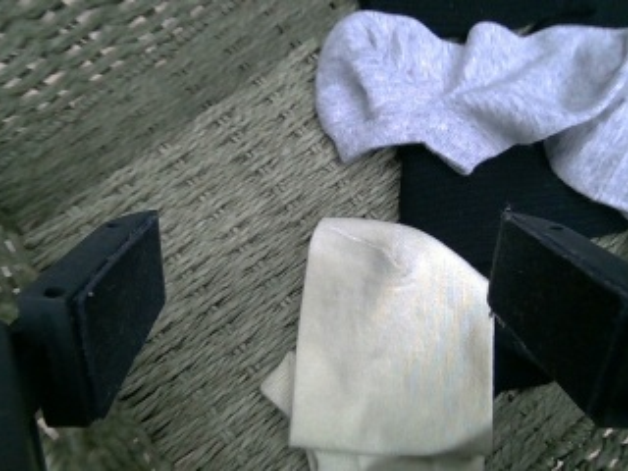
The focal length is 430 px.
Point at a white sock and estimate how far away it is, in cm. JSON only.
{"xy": [475, 97], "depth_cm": 17.0}
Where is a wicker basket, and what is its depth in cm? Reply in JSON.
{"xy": [79, 112], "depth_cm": 19.8}
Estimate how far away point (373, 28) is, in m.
0.18
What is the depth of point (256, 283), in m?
0.19
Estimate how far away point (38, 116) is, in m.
0.19
